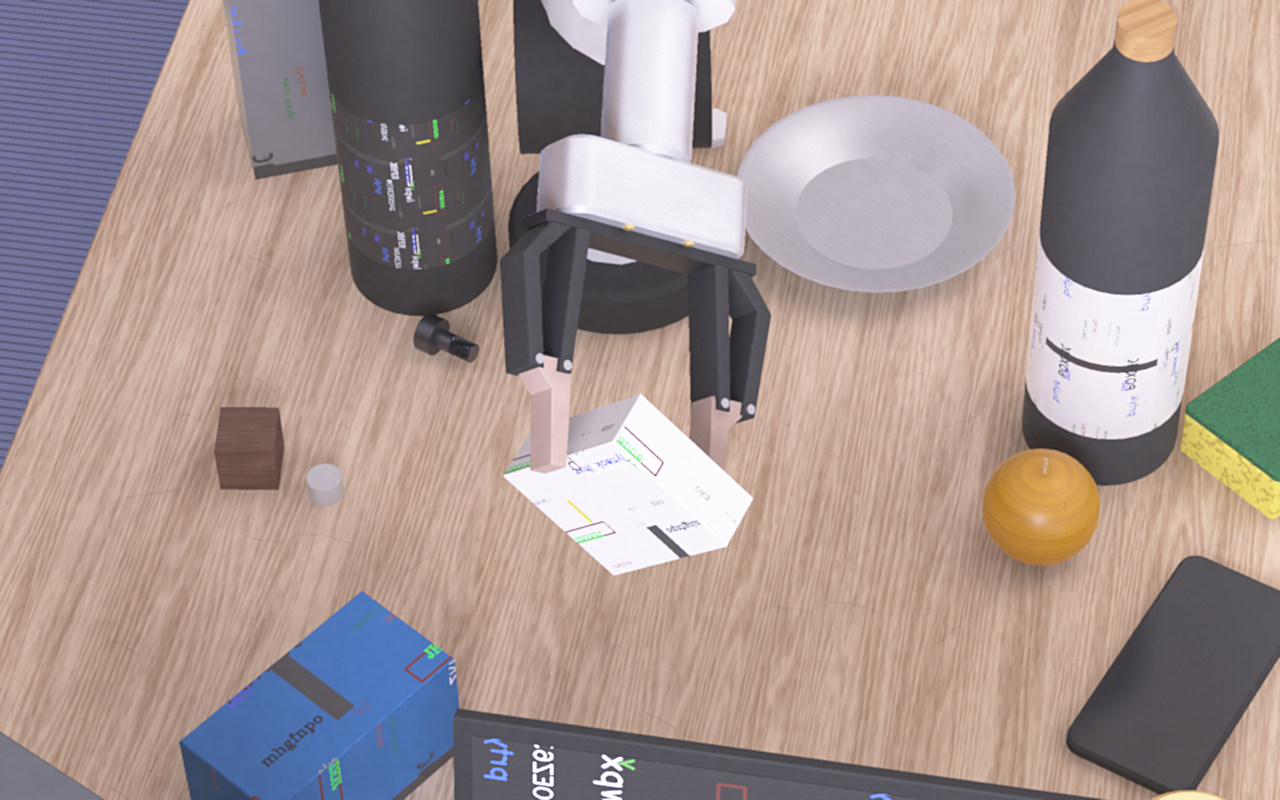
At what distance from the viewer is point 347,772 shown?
5.740 feet

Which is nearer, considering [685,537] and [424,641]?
[685,537]

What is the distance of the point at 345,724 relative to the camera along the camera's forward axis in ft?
5.74

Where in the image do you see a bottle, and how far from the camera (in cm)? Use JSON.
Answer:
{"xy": [1120, 254], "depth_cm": 180.7}

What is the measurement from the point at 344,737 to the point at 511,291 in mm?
294

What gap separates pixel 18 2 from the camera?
3.25 metres

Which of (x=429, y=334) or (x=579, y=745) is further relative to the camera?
(x=429, y=334)

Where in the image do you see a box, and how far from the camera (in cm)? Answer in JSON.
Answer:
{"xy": [634, 488], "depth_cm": 155.0}

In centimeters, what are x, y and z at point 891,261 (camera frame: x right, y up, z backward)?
(14.9, 8.2, -205.9)

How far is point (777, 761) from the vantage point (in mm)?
1582

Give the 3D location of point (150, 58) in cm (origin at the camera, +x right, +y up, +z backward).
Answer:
(-45.1, 31.5, -319.8)

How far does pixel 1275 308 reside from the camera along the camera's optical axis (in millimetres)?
2032

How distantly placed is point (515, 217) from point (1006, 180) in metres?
0.29

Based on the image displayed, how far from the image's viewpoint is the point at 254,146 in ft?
6.89

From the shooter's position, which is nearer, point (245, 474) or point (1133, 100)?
point (1133, 100)

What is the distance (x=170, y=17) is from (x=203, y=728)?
1.59m

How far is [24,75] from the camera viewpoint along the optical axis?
3187 millimetres

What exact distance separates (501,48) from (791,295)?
28.2cm

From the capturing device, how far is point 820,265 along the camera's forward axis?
2049 millimetres
